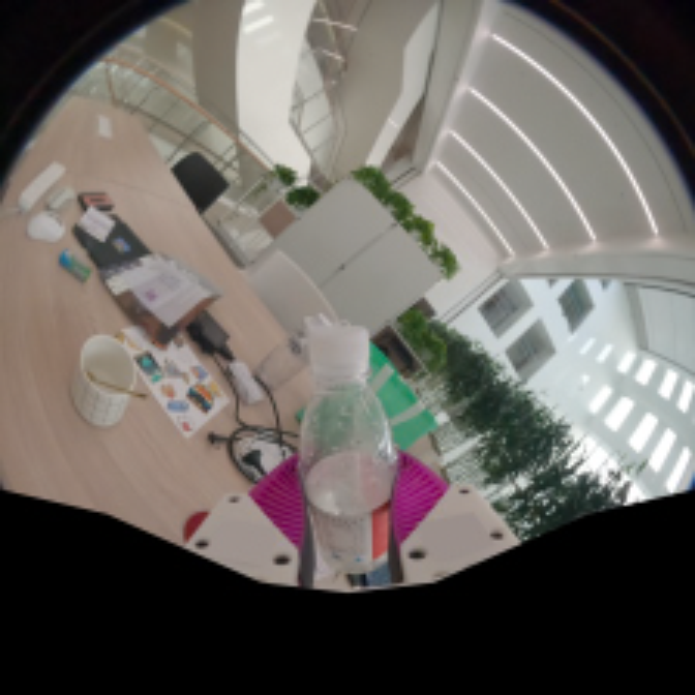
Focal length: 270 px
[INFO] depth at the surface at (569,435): 1.773 m
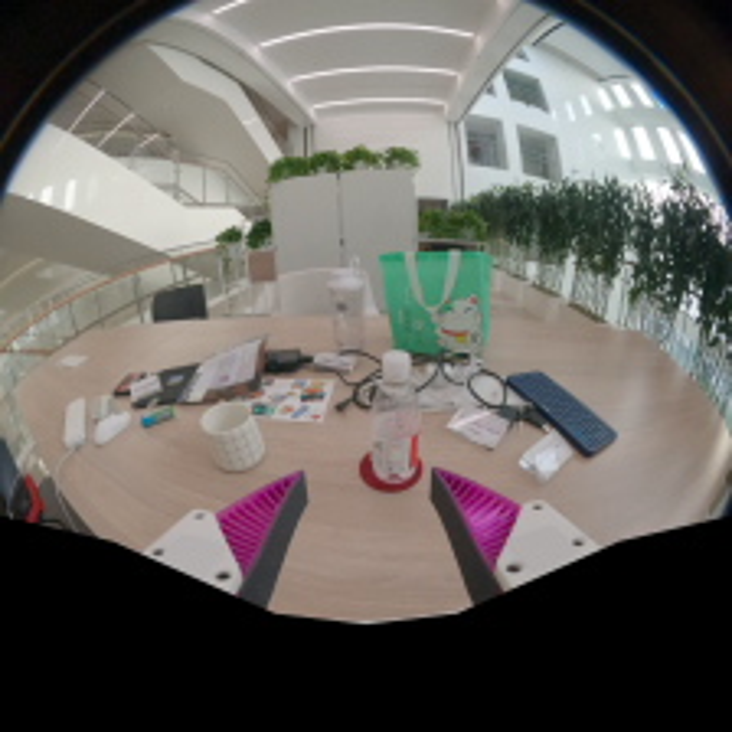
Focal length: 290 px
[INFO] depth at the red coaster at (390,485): 0.351 m
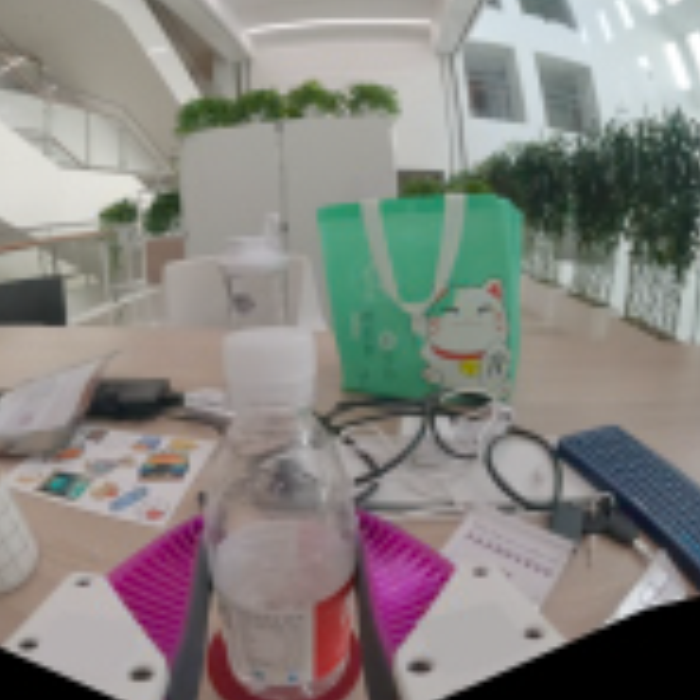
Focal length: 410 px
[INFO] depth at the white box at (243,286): 0.484 m
